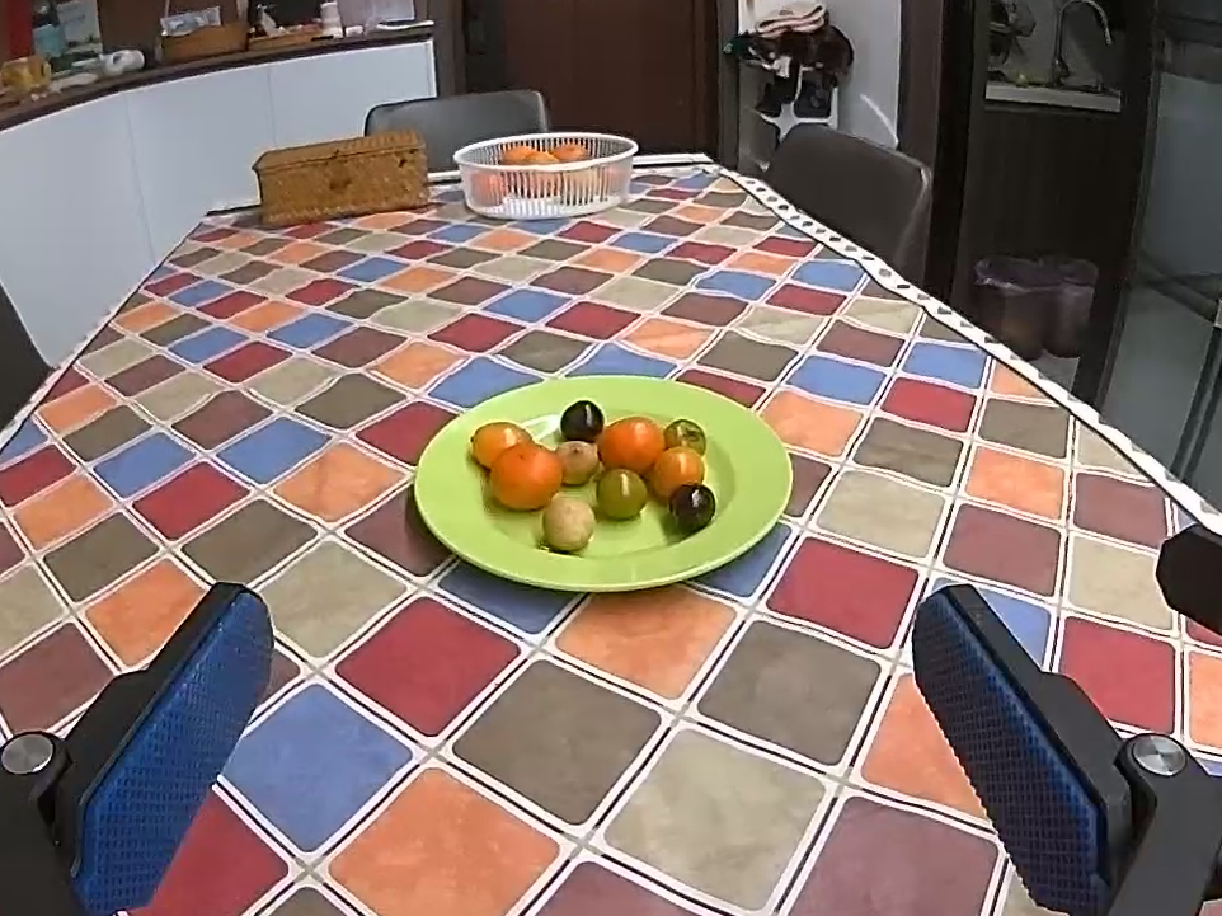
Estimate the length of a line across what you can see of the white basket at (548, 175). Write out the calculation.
Real span ~ 23.5 cm
Opposite edges: (459, 176), (631, 176)
Span in the image = 631 - 459 = 172 px
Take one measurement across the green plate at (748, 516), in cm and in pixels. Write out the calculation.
Real span ~ 21.7 cm
Opposite edges: (411, 490), (791, 478)
Span in the image = sqrt((791 - 411)**2 + (490 - 478)**2) = 380 px
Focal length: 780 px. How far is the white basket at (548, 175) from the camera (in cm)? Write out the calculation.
Depth = focal length * real span / span in the image = 780 * 23.5 / 172 = 106.6 cm
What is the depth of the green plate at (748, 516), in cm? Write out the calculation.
Depth = focal length * real span / span in the image = 780 * 21.7 / 380 = 44.5 cm
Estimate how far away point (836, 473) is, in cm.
47.1
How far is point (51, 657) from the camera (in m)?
0.324
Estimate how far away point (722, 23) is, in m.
2.356
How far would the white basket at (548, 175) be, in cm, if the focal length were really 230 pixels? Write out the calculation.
Depth = focal length * real span / span in the image = 230 * 23.5 / 172 = 31.4 cm
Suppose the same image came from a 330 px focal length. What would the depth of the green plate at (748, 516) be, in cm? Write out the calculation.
Depth = focal length * real span / span in the image = 330 * 21.7 / 380 = 18.8 cm
